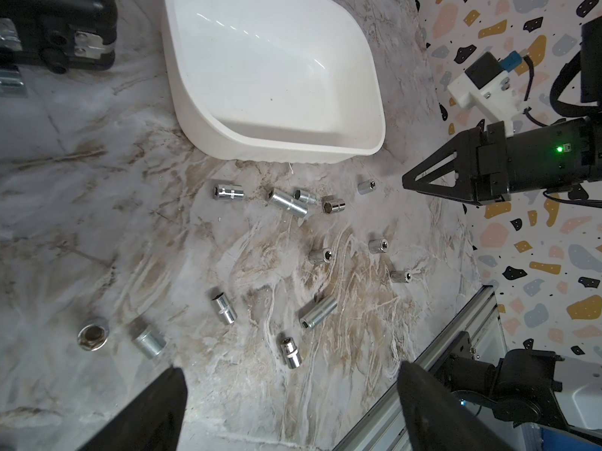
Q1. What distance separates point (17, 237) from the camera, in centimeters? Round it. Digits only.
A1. 16

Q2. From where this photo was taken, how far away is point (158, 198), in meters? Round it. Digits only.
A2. 0.21

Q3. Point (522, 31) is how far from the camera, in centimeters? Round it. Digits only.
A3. 55

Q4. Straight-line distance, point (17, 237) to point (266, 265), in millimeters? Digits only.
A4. 184

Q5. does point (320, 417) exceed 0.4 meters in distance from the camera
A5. no

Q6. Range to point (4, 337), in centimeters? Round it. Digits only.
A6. 15

